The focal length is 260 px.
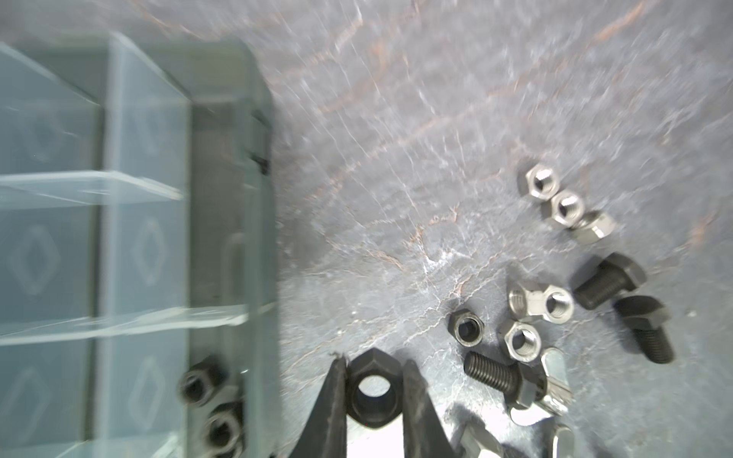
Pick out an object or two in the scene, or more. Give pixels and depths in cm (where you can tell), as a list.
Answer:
- black hex nut [372, 390]
- organizer box [234, 237]: 17.9 cm

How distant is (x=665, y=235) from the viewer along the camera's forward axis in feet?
0.642

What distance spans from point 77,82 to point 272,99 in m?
0.119

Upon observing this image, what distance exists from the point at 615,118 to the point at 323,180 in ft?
0.767

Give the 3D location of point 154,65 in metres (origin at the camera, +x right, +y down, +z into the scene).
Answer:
(-0.132, -0.090, 0.154)

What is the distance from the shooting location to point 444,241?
7.33 inches

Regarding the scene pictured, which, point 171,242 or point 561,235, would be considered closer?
point 171,242

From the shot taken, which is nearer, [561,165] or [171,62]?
[171,62]

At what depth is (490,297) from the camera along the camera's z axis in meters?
0.184

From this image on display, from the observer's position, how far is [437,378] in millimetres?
176

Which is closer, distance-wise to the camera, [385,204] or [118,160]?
[118,160]

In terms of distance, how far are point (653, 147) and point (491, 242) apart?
0.500ft

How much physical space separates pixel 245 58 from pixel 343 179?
8.9 cm

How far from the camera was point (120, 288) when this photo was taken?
0.126 meters

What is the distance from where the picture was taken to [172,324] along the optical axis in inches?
4.85

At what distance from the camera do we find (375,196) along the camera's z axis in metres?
0.187

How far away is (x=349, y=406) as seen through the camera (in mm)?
88

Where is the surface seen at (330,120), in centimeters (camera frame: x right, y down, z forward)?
(-3.2, -7.4, 19.2)
